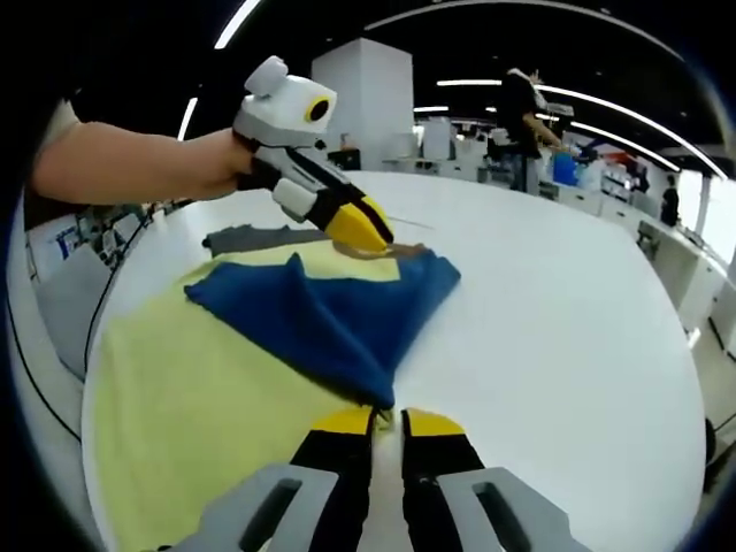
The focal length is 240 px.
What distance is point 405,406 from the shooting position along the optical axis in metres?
0.129

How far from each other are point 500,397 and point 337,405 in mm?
98

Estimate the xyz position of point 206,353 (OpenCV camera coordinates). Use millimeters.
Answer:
(-143, 50, 160)

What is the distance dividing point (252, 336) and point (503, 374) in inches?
7.44

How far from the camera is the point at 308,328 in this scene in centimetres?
17.4

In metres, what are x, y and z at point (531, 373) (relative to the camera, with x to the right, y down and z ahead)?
(0.104, 0.054, 0.137)

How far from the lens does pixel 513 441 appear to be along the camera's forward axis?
0.101 meters

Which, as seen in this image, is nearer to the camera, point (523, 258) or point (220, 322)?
point (220, 322)

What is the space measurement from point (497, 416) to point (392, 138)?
282.8 cm

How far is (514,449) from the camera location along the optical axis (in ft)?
0.317

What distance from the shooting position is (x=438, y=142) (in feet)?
6.637

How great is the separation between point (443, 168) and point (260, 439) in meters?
2.449

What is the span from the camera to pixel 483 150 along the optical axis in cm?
184.3

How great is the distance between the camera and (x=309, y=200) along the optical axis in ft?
0.540

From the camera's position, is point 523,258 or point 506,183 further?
point 506,183

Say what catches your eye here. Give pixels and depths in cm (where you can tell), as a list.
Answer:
- bare forearm [138, 167]
- blue garment [335, 311]: 19.3 cm
- round white table [552, 322]: 17.6 cm
- pale yellow template [196, 380]: 13.7 cm
- grey sleeve [248, 237]: 38.8 cm

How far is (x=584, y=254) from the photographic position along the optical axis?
0.972ft

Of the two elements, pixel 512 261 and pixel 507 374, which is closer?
pixel 507 374
